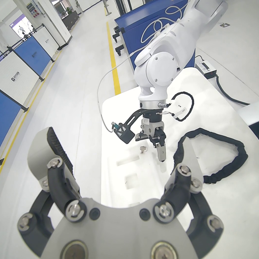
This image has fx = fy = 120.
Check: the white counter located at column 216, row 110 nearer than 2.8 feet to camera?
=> yep
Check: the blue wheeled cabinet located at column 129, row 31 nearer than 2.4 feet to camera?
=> nope
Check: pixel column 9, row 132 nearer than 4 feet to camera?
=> nope
